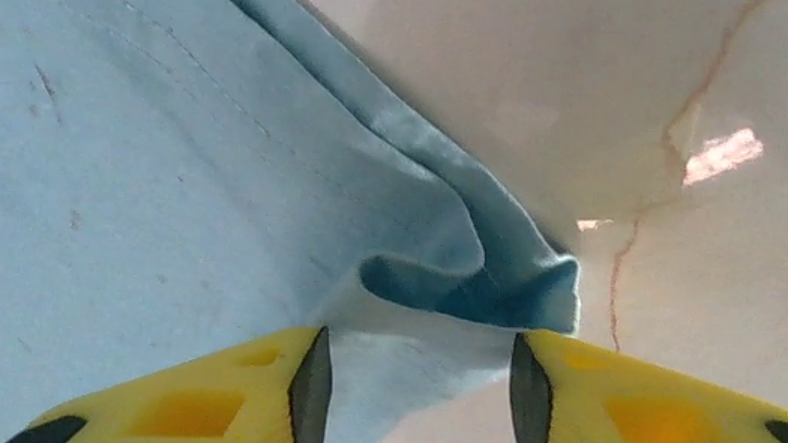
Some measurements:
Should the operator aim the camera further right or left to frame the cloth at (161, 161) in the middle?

left

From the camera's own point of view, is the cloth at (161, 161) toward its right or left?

left

